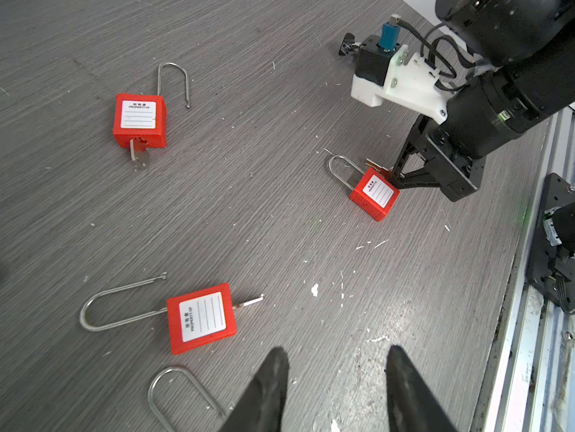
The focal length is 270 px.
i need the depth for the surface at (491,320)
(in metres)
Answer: Roughly 0.279 m from the viewpoint.
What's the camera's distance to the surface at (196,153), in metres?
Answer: Roughly 0.302 m.
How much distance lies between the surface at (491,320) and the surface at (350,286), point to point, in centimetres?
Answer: About 17.3 cm apart.
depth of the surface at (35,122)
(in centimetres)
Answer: I'd estimate 28.9 cm.
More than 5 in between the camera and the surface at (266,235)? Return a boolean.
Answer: true
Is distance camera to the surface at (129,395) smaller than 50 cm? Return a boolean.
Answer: true
